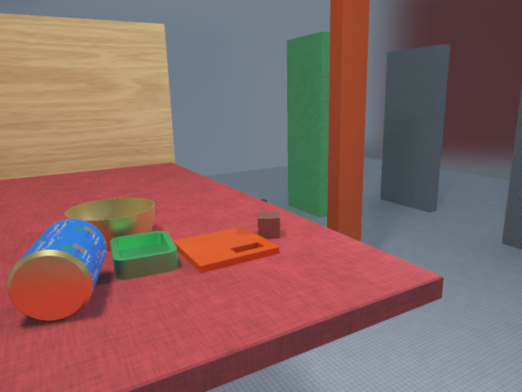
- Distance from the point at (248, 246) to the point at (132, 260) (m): 0.16 m
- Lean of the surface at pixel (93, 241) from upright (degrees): 33 degrees
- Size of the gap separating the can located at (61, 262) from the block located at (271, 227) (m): 0.21 m
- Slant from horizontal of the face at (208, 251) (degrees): 0 degrees
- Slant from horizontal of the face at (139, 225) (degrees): 80 degrees
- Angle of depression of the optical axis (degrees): 14 degrees
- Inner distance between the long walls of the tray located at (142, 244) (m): 0.06 m
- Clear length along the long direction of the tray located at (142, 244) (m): 0.08 m
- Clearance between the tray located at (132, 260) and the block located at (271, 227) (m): 0.13 m
